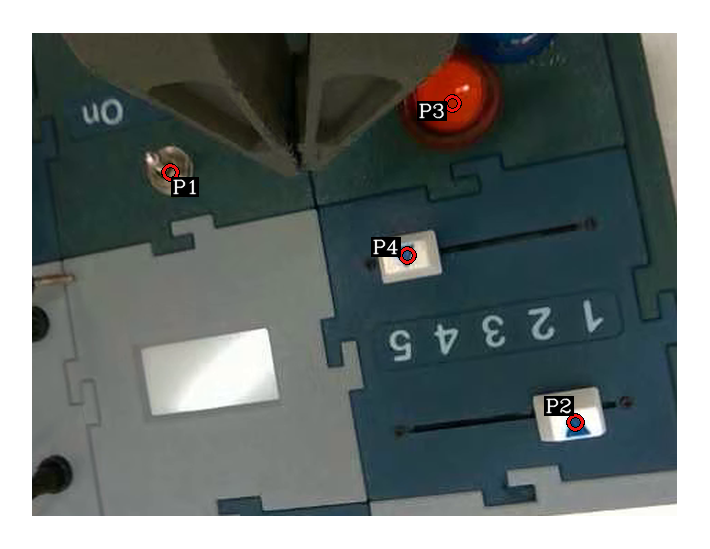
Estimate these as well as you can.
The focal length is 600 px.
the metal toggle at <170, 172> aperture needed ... 17 millimeters
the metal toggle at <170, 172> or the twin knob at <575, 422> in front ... The twin knob
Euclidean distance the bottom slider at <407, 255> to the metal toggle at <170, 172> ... 90 millimeters
